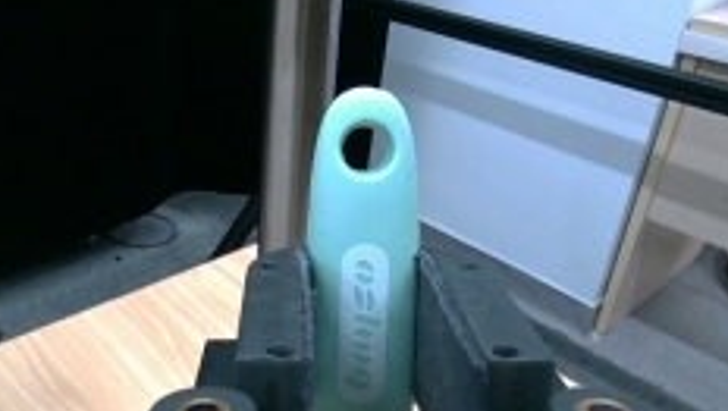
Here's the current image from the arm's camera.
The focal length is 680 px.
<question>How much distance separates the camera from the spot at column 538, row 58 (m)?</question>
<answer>1.261 m</answer>
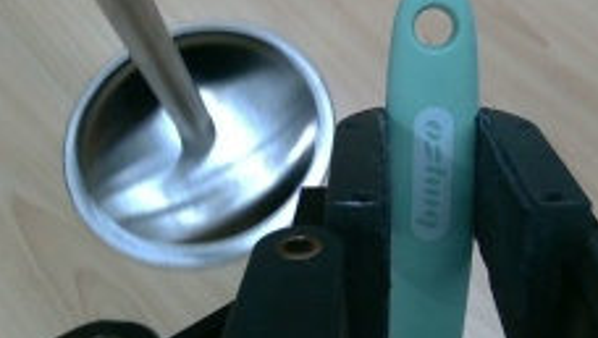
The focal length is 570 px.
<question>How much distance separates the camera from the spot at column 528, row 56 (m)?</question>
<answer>0.327 m</answer>
